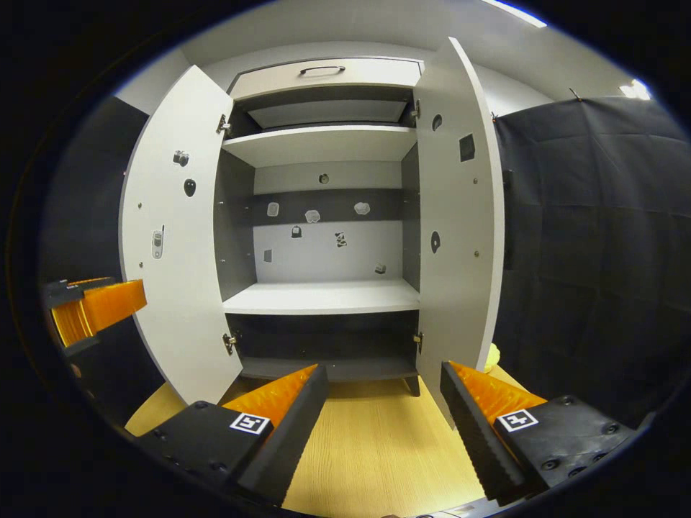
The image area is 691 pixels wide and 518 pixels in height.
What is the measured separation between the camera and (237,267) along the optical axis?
2.044 feet

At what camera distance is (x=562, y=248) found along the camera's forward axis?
65.6 centimetres

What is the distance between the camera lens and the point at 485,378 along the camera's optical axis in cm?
9.6

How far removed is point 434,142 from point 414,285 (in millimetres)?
417

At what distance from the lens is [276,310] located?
1.604 feet

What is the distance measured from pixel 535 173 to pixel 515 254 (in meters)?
0.474

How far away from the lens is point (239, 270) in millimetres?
633

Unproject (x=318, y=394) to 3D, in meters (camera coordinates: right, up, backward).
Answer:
(-0.021, -0.097, -0.123)

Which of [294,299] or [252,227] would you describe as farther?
[252,227]

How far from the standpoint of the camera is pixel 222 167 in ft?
1.678

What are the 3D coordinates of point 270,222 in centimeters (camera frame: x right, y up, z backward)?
(-25.4, 13.6, -73.4)

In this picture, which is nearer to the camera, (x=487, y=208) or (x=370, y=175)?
(x=487, y=208)

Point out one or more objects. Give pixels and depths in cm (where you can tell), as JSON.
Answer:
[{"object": "white shoe cabinet", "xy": [323, 296], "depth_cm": 56.5}, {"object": "floor", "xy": [381, 446]}]

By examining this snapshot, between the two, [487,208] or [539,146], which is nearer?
[487,208]

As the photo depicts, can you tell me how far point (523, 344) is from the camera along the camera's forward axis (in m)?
0.803

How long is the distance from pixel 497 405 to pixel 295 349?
26.80 inches

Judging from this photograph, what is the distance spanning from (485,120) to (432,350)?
1.484ft

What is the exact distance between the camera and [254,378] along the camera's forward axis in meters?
0.585
